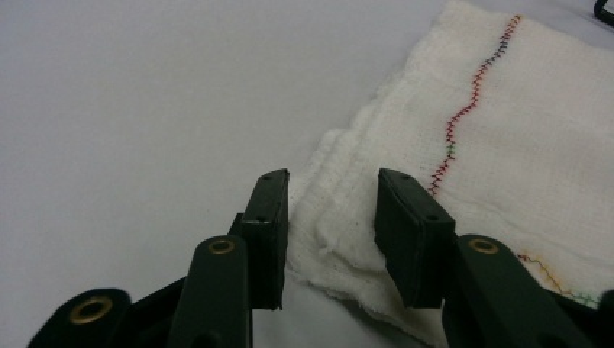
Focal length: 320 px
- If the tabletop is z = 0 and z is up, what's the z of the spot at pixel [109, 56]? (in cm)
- about 0.0 centimeters
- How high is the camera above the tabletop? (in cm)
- about 11.2 centimeters
